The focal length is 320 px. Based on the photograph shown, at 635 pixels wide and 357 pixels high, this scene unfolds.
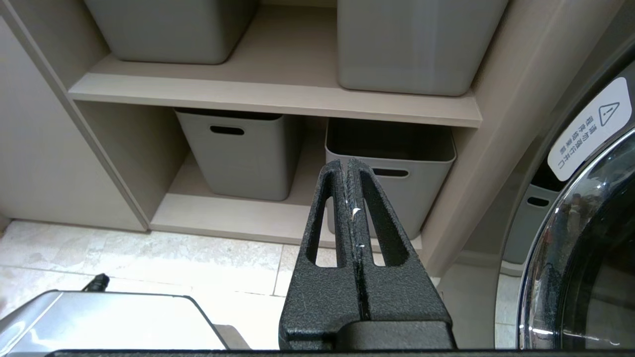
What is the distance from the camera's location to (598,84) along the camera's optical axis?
278 mm

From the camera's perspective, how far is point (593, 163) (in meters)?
0.268

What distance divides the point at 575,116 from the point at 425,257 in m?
0.547

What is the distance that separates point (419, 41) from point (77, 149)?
67.8 centimetres

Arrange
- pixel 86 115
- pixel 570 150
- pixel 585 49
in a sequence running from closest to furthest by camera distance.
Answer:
pixel 570 150 → pixel 585 49 → pixel 86 115

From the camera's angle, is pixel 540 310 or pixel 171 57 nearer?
pixel 540 310

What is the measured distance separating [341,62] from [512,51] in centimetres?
25.3

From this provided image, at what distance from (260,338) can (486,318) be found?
487 millimetres

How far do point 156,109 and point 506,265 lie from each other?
0.843m

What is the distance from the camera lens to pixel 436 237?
0.707 m

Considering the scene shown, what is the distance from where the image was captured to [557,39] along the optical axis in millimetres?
358

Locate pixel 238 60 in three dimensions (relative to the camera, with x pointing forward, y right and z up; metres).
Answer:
(0.628, -0.155, 0.234)

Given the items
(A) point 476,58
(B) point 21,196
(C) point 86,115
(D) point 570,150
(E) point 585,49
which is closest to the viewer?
(D) point 570,150

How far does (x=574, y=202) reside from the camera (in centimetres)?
29.0

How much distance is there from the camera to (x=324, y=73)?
0.604 m

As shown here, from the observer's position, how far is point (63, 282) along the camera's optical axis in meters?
0.774

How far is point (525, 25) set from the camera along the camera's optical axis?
0.403 meters

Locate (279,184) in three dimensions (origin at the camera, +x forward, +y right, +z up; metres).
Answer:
(0.853, -0.100, -0.019)

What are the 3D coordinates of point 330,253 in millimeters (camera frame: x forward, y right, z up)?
(849, 38, -204)

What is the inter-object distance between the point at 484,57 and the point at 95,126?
0.732 metres

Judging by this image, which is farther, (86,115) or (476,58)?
(86,115)

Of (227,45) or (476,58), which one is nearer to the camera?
(476,58)

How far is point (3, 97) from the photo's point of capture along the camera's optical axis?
54.5 centimetres
